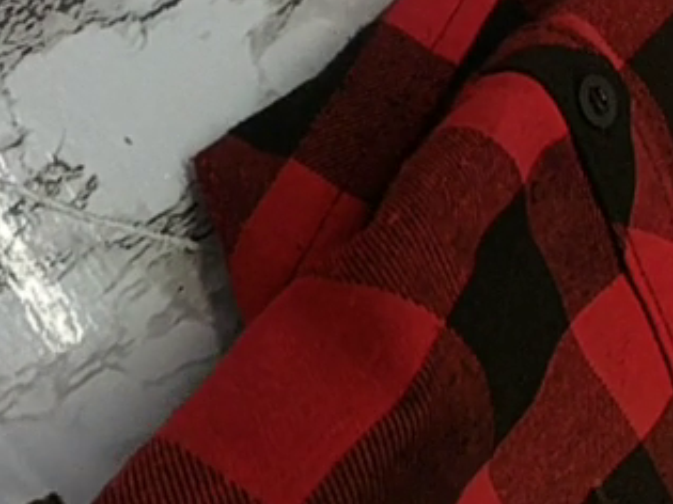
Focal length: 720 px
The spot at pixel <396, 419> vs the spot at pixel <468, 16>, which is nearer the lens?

spot at pixel <396, 419>

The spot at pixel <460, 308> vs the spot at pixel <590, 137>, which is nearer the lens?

spot at pixel <460, 308>

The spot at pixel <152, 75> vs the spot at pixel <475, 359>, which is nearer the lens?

spot at pixel <475, 359>

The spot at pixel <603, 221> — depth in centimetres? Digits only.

15.2

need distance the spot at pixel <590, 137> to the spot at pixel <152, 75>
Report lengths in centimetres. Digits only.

9.5

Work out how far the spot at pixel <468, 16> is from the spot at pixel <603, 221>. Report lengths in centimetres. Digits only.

5.7

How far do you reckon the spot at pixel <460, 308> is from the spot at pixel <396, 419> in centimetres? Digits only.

2.3

